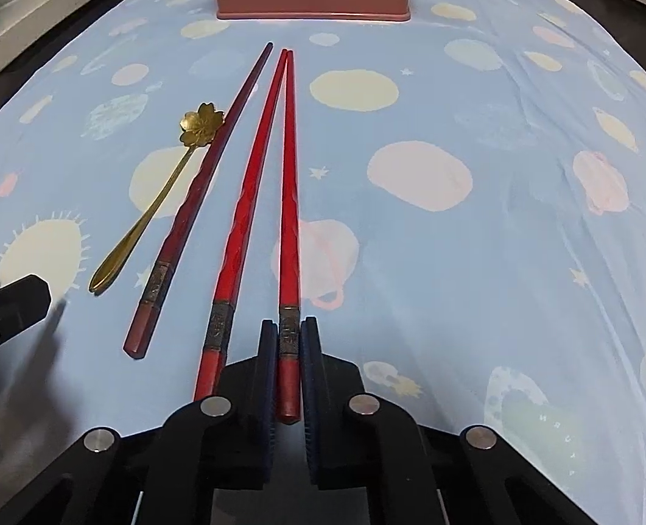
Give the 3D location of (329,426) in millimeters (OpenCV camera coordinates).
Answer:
(2, 35, 76)

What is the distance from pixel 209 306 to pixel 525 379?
0.388 feet

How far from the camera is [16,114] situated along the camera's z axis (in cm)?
23.0

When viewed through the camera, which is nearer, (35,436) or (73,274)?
(35,436)

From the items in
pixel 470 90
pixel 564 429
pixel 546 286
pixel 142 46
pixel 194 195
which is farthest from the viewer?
pixel 142 46

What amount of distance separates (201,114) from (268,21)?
166 millimetres

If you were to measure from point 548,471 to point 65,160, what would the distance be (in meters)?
0.29

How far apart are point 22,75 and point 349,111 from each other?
42.7 centimetres

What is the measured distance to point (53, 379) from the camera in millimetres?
118

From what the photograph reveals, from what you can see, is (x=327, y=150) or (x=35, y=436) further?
(x=327, y=150)

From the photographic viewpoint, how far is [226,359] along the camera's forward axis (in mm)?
124

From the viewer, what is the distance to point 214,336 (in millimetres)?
128

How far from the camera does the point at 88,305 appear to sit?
136 millimetres

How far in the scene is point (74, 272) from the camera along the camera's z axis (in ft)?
0.48

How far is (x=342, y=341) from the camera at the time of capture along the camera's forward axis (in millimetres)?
127

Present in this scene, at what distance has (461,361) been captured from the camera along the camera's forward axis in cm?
12.0

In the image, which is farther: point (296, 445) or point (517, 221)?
point (517, 221)

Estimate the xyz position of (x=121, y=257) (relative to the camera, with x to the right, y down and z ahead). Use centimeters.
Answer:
(-8.8, -0.1, 14.9)

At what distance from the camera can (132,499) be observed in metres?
0.06

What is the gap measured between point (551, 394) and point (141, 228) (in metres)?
0.18

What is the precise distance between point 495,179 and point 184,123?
163 millimetres

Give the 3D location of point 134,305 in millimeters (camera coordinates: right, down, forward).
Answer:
(-75, 18, 136)

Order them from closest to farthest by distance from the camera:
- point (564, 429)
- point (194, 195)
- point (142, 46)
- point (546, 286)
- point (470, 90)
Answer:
point (564, 429)
point (546, 286)
point (194, 195)
point (470, 90)
point (142, 46)
